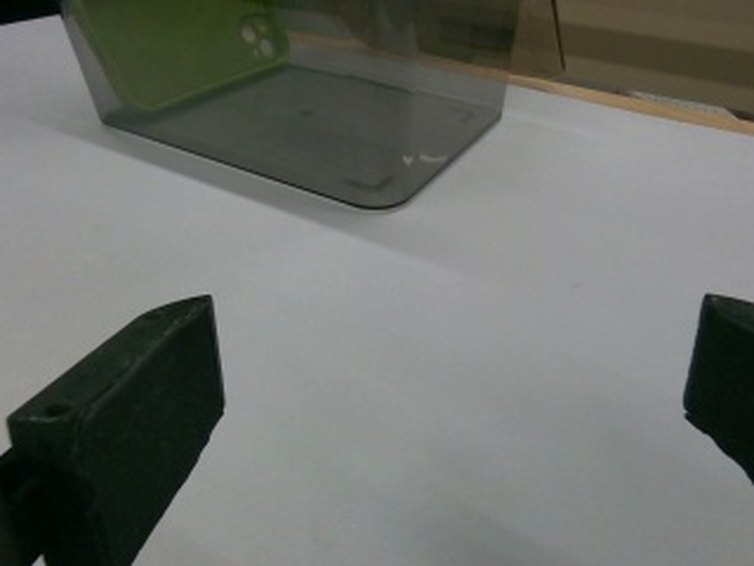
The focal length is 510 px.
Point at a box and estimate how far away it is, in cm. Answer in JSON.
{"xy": [300, 95], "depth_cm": 23.1}
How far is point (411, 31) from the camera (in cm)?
20.6
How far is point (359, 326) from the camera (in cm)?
19.2
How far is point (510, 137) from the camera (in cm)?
33.0
